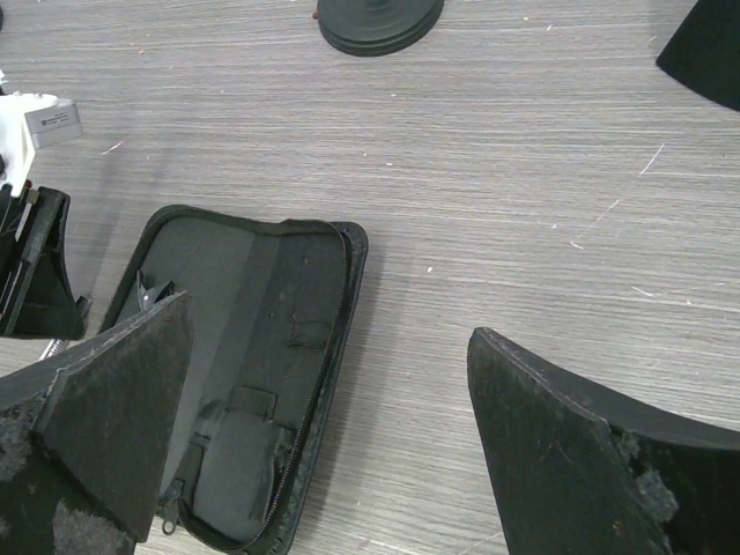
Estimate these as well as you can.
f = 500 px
Prompt: At what distance from the camera does point <202, 452> appear?
Response: 13 inches

Prompt: In this picture, how far from the camera is point <386, 274>?
Response: 14 inches

Prompt: Estimate the distance between the camera and point <45, 341>.
Response: 15 inches

Prompt: Work out how far point <481, 209> is from the camera's viewpoint.
Response: 14 inches

Prompt: Which is farther out, point <118, 155> or point <637, 256>?
Response: point <118, 155>

Prompt: How far into the scene is point <463, 243>, counting from the camera?
Response: 14 inches

Prompt: How long would a straight line from point <481, 209> to point <45, 341> be?
Response: 14 inches

